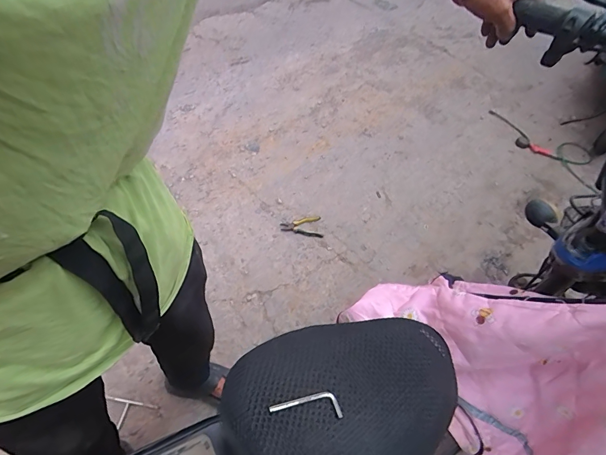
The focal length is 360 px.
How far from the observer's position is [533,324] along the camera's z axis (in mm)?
587

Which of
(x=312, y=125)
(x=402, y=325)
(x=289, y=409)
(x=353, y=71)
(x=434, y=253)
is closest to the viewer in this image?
(x=289, y=409)

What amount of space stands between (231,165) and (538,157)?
1902 mm

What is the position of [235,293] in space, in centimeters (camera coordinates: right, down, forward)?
(-26.3, 25.8, 139.5)

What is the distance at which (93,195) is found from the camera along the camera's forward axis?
27.5cm

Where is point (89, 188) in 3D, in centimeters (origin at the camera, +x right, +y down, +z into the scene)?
(-16.0, -2.9, 26.8)

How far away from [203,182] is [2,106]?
1620 millimetres

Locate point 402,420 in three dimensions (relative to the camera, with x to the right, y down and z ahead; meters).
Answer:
(0.112, 0.218, 0.404)

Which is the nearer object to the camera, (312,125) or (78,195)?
(78,195)

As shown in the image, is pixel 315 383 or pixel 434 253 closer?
pixel 315 383

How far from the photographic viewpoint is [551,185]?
2120 millimetres

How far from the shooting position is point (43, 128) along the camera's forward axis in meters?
0.203

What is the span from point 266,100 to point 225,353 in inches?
62.79

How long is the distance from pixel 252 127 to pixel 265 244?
0.812m

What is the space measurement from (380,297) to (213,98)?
1.874m

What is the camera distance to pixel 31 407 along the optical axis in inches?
17.77

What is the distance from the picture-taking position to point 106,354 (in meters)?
0.449

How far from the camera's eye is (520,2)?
55.3 centimetres

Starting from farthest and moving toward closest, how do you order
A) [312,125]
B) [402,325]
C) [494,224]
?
[312,125] → [494,224] → [402,325]

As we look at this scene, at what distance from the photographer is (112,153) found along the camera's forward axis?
0.271 meters

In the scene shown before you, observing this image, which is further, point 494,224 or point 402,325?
point 494,224

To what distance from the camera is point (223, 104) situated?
7.303 ft

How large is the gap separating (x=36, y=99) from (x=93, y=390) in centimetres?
57.7
